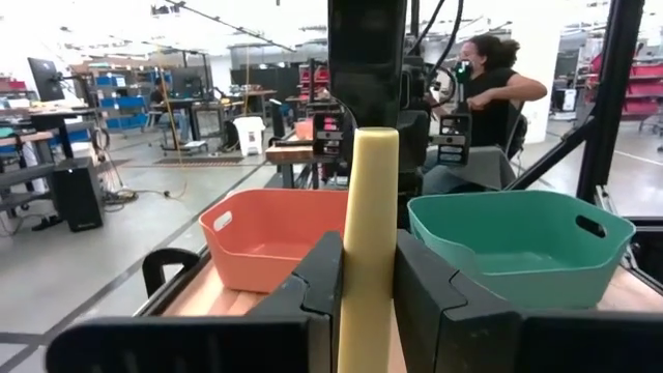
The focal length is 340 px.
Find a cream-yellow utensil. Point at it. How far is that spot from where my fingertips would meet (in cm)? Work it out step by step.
Where the fingertips would meet: pixel (364, 247), depth ≈ 11.0 cm
Cream-yellow utensil: pixel (372, 238), depth ≈ 8.9 cm
Forward = object depth − fingertip depth = 8.9 − 11.0 = -2.1 cm
Right of the fingertips ≈ 0.0 cm
Down from the fingertips ≈ -0.6 cm
Straight-line distance = √(forward² + right² + down²) = √((-2.1)² + 0.0² + (-0.6)²) = 2.2 cm
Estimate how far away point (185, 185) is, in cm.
421.2
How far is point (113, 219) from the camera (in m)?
3.244
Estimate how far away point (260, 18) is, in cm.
500.7
